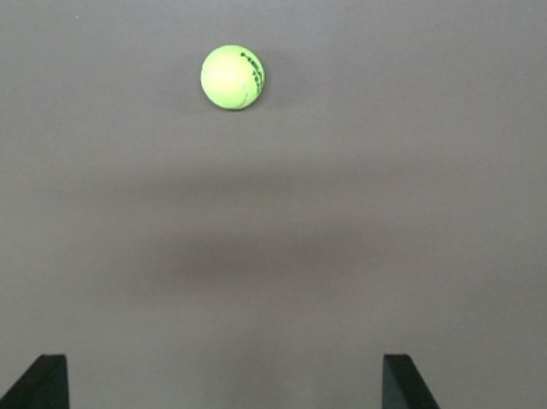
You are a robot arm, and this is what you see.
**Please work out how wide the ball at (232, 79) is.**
Roughly 6.6 centimetres

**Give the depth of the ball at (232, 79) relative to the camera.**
Roughly 53.4 centimetres

